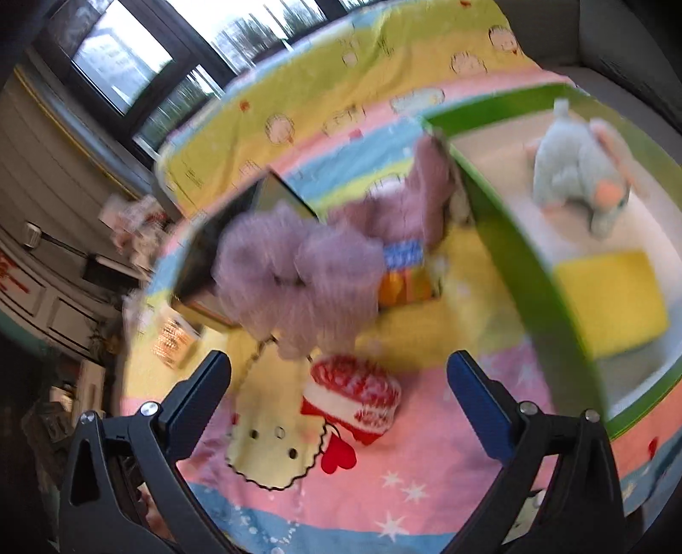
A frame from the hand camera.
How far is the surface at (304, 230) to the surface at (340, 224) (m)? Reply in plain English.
Measured point to point, the surface at (304, 230) and the surface at (340, 224) are 0.025 m apart.
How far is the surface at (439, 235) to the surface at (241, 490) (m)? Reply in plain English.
Measured point to point, the surface at (439, 235) and the surface at (241, 490) are 0.289 m apart.
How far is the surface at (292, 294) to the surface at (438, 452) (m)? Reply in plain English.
Measured point to point, the surface at (292, 294) and the surface at (438, 452) are 0.139 m apart.
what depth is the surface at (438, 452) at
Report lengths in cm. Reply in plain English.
The estimated depth of the surface at (438, 452) from the camera is 13.1 cm.
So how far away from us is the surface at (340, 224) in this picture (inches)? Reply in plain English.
From where the picture was taken, the surface at (340, 224) is about 6.7 in away.
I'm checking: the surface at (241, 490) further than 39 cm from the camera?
Nope
